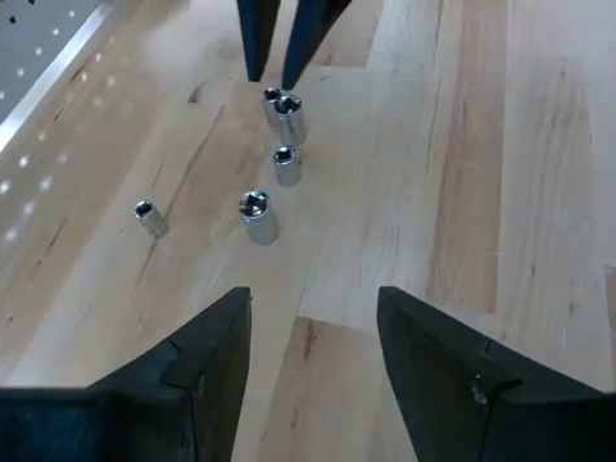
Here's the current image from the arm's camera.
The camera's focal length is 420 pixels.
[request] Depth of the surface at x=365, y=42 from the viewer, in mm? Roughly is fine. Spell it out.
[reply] two hundred ninety-nine millimetres
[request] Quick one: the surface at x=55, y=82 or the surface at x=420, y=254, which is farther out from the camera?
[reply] the surface at x=55, y=82
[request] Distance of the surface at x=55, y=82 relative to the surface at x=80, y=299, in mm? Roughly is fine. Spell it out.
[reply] two hundred eight millimetres
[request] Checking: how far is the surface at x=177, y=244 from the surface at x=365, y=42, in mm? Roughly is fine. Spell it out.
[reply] one hundred ninety-five millimetres
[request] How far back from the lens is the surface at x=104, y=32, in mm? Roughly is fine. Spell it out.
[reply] three hundred fifty-four millimetres
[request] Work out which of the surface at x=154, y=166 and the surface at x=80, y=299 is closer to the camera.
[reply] the surface at x=80, y=299
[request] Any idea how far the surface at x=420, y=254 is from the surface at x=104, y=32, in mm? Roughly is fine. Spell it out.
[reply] three hundred thirty-three millimetres
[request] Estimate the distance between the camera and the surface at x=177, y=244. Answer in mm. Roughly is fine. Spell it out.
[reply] two hundred twenty-seven millimetres
